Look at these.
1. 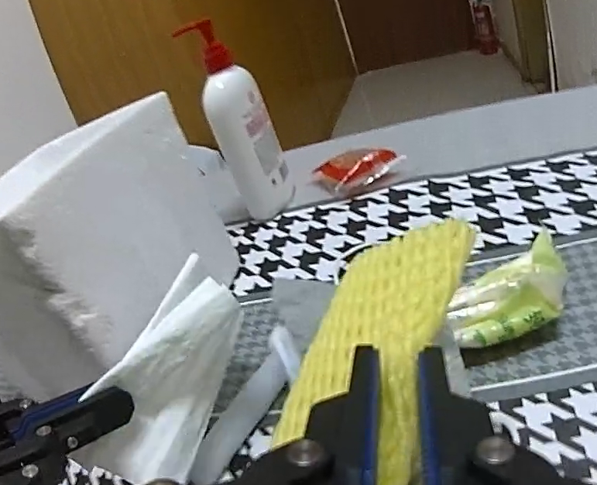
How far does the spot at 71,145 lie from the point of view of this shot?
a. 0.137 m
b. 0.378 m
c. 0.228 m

b. 0.378 m

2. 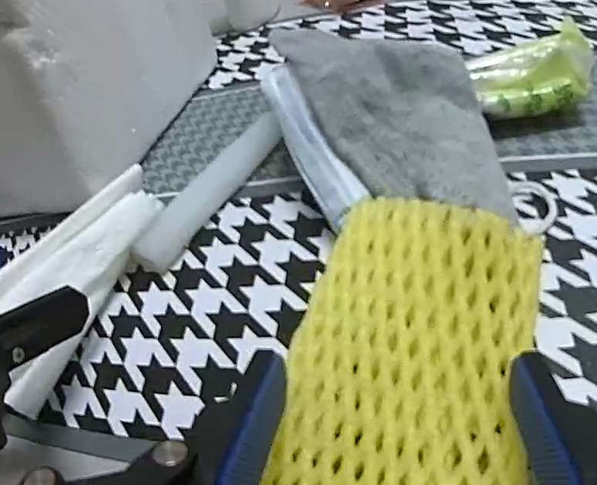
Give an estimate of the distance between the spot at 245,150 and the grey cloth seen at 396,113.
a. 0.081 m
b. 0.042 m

a. 0.081 m

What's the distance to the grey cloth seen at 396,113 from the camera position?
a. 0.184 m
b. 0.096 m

a. 0.184 m

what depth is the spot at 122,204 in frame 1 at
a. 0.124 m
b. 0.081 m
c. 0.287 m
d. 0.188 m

c. 0.287 m

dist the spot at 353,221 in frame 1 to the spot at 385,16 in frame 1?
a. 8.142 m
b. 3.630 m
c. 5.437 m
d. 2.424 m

b. 3.630 m

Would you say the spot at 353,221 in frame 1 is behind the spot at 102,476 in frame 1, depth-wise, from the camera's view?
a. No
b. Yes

b. Yes

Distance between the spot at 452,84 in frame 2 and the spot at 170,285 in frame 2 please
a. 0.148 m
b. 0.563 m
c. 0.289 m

a. 0.148 m

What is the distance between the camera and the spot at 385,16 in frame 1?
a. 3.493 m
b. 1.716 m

a. 3.493 m

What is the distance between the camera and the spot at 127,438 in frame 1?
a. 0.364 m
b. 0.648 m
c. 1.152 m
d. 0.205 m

d. 0.205 m

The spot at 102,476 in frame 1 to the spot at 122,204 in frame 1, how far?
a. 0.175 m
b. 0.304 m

a. 0.175 m

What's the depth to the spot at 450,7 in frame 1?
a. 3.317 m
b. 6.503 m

a. 3.317 m

